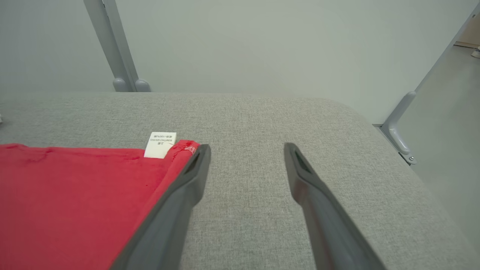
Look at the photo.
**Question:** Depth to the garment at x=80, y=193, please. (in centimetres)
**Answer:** 15.6 cm

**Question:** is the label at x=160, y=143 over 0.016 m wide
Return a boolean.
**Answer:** True

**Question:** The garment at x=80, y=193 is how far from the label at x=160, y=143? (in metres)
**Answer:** 0.081 m

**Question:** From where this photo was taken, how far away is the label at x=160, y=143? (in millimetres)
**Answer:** 204 mm

